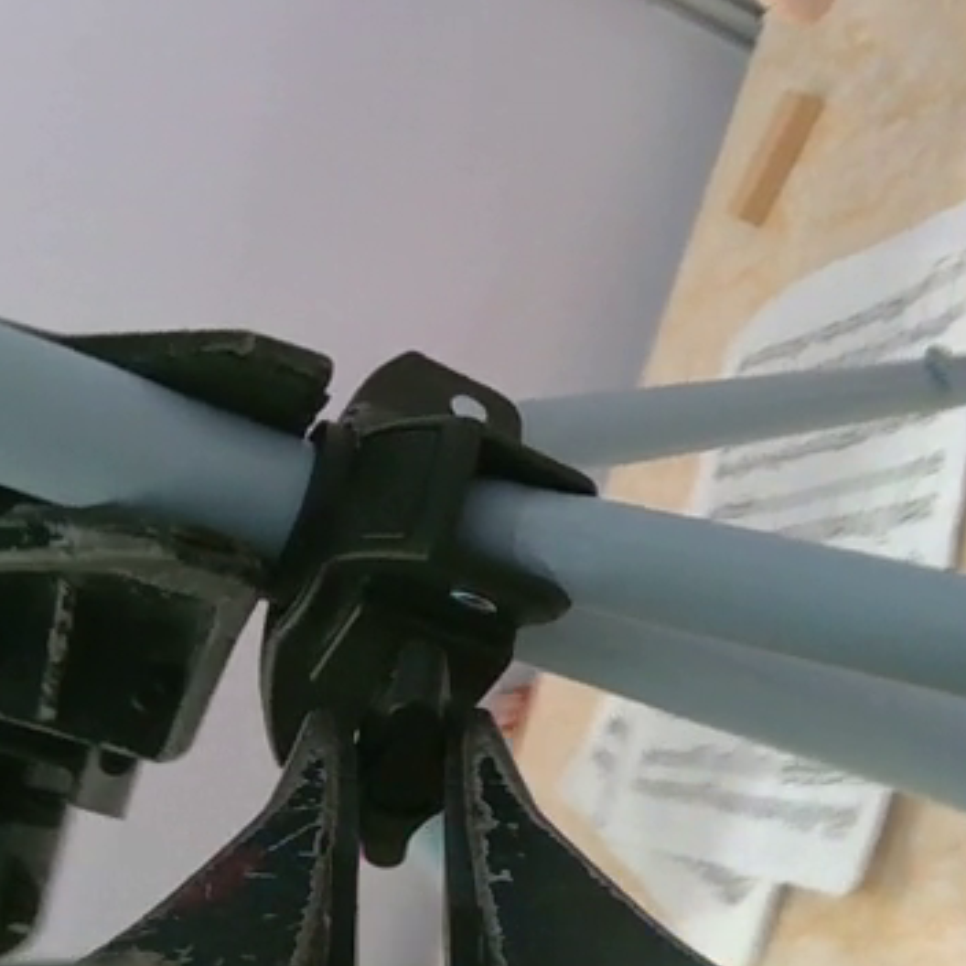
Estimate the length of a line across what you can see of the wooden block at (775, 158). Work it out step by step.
Physical size ≈ 7.9 cm
Endpoints: (745, 222), (806, 93)
Size in pixels = √((806 − 745)² + (222 − 93)²) = 143 px
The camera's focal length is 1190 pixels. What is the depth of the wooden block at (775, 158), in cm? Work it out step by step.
Distance from the camera = focal length × physical size ÷ size in pixels = 1190 × 7.9 ÷ 143 = 65.7 cm
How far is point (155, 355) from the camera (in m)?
0.148
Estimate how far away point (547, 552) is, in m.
0.134
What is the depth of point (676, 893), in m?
0.529
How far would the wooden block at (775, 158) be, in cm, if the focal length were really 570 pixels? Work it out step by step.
Distance from the camera = focal length × physical size ÷ size in pixels = 570 × 7.9 ÷ 143 = 31.5 cm
